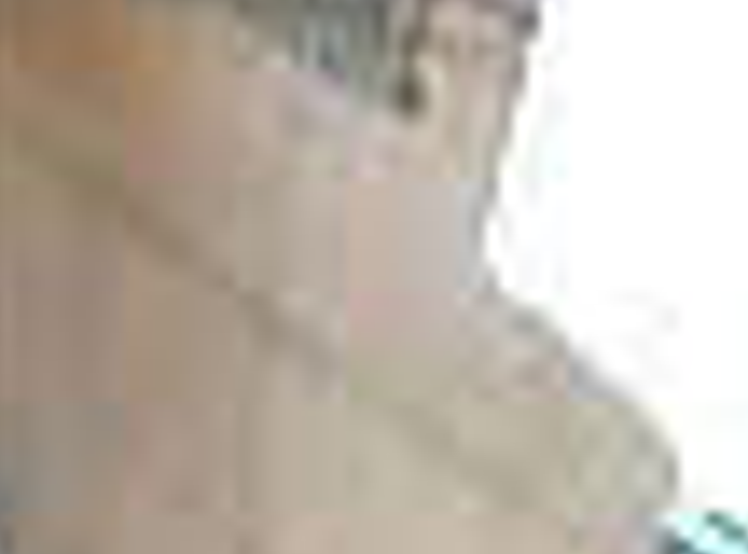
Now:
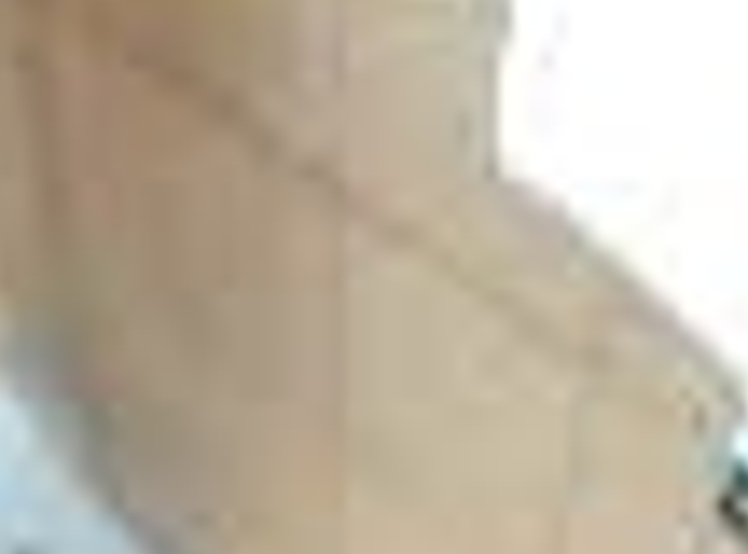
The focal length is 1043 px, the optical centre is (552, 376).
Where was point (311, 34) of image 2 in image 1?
[257, 170]
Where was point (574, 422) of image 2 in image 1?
[491, 544]
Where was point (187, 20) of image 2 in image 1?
[129, 145]
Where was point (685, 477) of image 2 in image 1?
out of view
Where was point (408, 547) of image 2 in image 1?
out of view
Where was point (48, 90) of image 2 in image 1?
out of view
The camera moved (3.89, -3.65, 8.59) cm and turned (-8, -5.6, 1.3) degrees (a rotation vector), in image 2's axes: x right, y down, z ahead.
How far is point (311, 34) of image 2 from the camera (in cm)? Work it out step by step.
Same point in image 1: (257, 170)
Lens distortion: too large to triangulate
Estimated depth ≈ 173.9 cm
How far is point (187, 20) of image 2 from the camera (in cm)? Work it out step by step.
Same point in image 1: (129, 145)
Lens distortion: too large to triangulate
Estimated depth ≈ 198.4 cm
